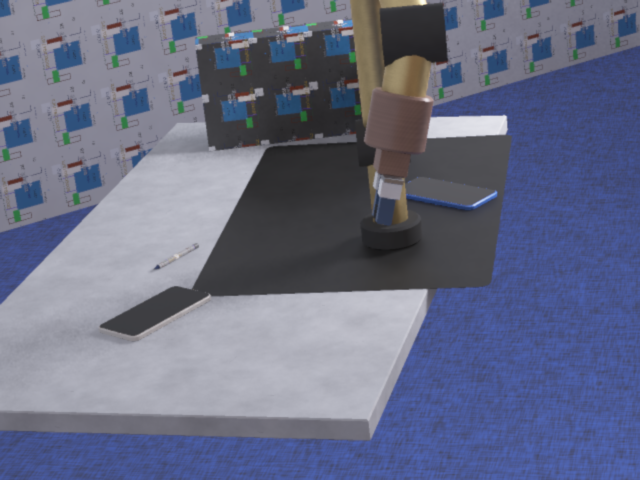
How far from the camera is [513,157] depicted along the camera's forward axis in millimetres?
5683

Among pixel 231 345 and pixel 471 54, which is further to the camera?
pixel 471 54

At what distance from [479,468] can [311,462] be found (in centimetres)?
38.4

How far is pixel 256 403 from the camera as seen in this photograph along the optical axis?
215.7 cm

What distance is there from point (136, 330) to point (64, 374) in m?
0.13

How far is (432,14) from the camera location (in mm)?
2034

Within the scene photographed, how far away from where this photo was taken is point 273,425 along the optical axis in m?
2.12

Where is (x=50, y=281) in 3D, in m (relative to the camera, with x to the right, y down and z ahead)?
(-0.404, 0.062, 2.602)

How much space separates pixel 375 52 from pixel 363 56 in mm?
20

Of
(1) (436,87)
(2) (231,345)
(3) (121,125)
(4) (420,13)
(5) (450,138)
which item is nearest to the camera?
(4) (420,13)

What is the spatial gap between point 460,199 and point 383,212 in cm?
65.9

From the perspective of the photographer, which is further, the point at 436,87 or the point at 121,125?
the point at 436,87

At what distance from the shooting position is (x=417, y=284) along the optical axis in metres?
2.45

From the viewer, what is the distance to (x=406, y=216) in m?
2.59

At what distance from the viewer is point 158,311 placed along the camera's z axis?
243.4cm

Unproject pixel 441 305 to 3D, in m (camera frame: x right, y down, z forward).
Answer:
(0.325, 0.175, 4.648)

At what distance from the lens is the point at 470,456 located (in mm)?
3872
